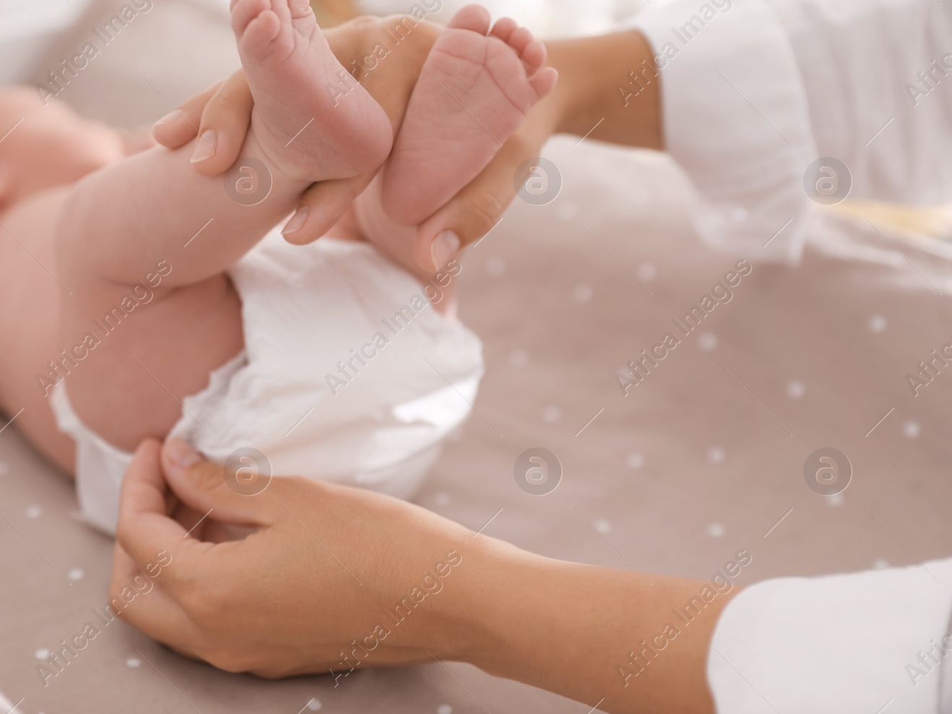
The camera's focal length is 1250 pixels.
The spot at x=364, y=115 and the spot at x=133, y=383 differ in depth, and the closer of them is the spot at x=364, y=115.
The distance from the camera to the white diaper comes out to 44 centimetres.
In this image, the depth of the spot at x=492, y=509 is roughly 50 centimetres.
Measured from the camera, the spot at x=609, y=506 is 50 centimetres away.
The straight-line distance between the spot at x=609, y=506 and the spot at x=364, y=115 is 20 centimetres.
